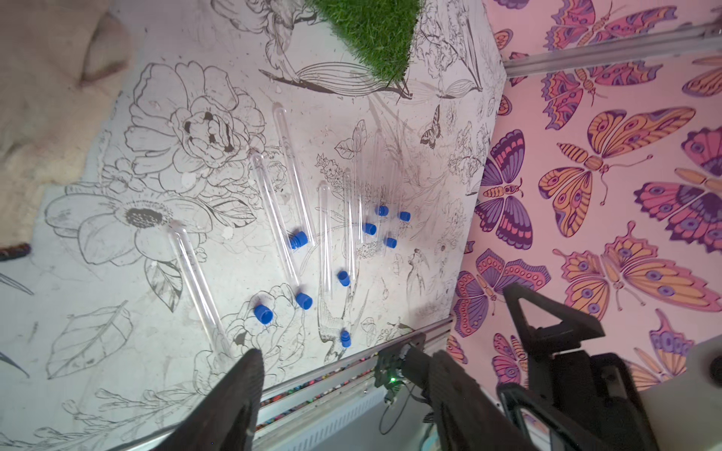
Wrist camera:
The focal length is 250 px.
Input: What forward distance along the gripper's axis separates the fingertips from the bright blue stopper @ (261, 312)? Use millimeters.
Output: Still 139 mm.
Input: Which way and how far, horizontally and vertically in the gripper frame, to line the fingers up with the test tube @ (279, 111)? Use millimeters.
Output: To line the gripper up with the test tube @ (279, 111) in its own frame, it should move 71 mm to the left and 65 mm up.
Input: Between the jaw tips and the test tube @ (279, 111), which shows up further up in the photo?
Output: The test tube @ (279, 111) is further up in the photo.
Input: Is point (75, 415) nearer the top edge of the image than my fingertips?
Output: No.
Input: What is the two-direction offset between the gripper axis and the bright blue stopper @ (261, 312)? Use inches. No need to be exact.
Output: Aligning the claw with the bright blue stopper @ (261, 312) in the tool frame takes 4 in to the left and 5 in down.
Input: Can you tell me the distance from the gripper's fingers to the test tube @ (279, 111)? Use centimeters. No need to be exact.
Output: I estimate 24 cm.
